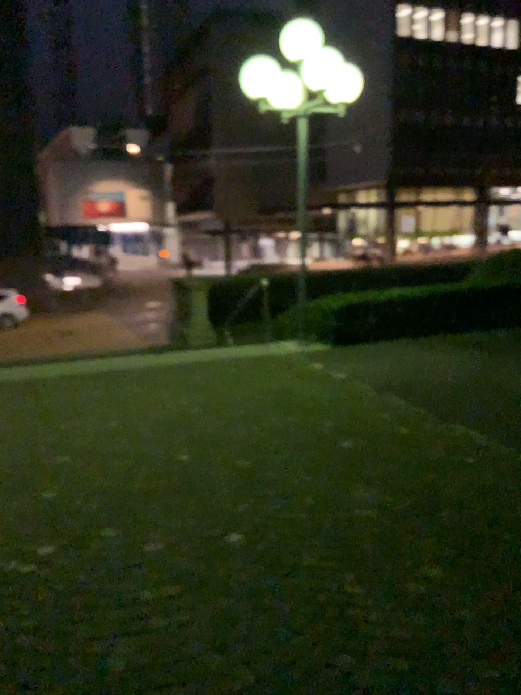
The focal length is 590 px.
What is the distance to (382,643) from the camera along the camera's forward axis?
2.24 m

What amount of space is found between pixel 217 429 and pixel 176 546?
1.87m

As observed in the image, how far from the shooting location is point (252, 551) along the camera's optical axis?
2.92m

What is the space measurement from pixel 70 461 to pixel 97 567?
4.89 ft

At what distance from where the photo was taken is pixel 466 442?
433cm

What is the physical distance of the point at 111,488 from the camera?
12.1 feet

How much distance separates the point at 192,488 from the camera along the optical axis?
12.1 ft

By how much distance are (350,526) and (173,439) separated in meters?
1.89

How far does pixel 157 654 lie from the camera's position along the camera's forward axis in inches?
87.0

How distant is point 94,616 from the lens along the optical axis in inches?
96.2

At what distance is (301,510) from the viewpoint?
333 centimetres

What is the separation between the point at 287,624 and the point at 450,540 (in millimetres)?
1053

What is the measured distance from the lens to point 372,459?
13.3ft

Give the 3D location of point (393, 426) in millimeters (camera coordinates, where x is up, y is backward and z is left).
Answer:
(-693, -4730, -1076)

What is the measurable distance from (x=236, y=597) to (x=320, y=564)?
0.45 m

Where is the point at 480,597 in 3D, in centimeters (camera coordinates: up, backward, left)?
(-109, -250, -94)

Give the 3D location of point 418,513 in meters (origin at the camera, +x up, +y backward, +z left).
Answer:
(-0.96, -3.26, -0.88)
